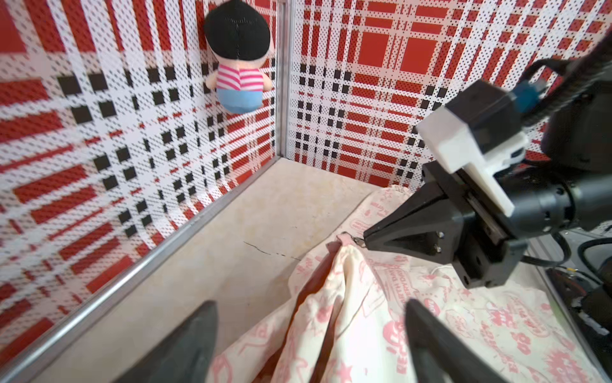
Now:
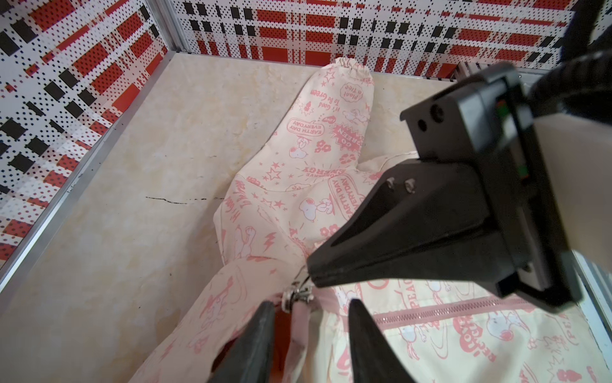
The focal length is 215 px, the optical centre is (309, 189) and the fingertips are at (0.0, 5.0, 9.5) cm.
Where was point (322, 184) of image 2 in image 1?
[379, 272]
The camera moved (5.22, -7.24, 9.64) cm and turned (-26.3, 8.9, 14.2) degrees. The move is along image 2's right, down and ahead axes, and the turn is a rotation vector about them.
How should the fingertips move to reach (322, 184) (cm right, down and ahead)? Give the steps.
In image 1: (379, 272)
Lens distortion: small, but non-square pixels can throw off triangulation
Depth by eye ≈ 33.8 cm
Right of the camera = (x - centre x) · depth / focal length = (322 - 309) · 33.8 / 215 = 2.0 cm
Down from the camera = (y - centre y) · depth / focal length = (184 - 189) · 33.8 / 215 = -0.8 cm
Offset = (right, down, depth) - fingertips = (2.0, -0.8, 33.8) - (0.0, 5.0, 9.5) = (2.0, -5.8, 24.3) cm
Between the fingers? no
